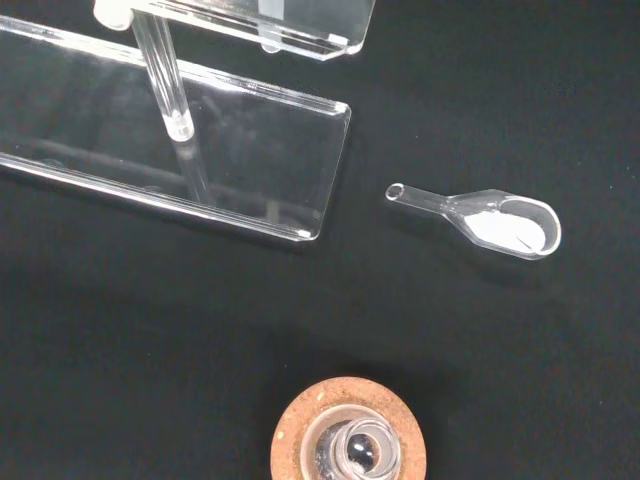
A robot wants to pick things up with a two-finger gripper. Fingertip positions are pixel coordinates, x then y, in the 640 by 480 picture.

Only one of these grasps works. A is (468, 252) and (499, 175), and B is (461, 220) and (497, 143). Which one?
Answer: A

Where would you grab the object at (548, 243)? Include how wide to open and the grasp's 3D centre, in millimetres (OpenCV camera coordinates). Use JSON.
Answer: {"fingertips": [[481, 254], [498, 179]], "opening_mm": 52, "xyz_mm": [102, -15, 376]}

